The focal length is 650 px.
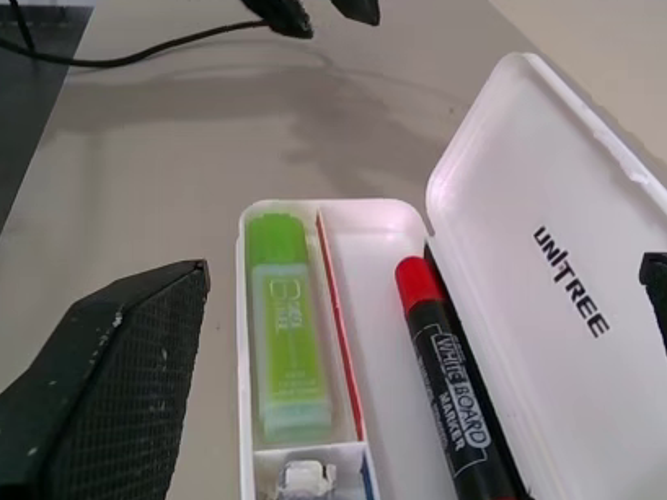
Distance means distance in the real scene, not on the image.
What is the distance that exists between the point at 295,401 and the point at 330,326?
0.167 feet

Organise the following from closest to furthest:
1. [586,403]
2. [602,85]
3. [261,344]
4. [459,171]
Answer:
[586,403] < [261,344] < [459,171] < [602,85]

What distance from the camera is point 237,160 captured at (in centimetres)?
37.9

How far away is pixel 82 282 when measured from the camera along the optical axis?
29.0cm

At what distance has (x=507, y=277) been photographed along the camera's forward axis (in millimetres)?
255

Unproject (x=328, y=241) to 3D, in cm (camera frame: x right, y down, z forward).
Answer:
(-0.2, -0.4, 31.7)

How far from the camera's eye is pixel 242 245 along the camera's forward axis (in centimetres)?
29.3

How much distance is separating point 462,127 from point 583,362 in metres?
0.135

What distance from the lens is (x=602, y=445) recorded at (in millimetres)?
194

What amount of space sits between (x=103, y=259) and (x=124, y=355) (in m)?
0.246

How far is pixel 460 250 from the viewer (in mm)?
291

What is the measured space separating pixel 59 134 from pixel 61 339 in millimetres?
354

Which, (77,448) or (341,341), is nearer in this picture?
(77,448)

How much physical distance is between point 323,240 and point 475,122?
9.0 centimetres

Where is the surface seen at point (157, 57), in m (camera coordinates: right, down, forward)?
(-0.131, -0.144, 0.483)

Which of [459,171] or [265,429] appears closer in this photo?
[265,429]

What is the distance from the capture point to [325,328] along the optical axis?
0.893ft

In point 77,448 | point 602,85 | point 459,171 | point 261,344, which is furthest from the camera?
point 602,85

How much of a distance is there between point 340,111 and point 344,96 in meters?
0.024

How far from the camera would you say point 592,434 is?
0.653 ft

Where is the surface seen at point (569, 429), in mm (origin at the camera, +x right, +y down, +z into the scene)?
(78, 59, 209)

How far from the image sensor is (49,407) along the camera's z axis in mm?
62

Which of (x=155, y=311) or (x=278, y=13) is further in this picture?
(x=278, y=13)
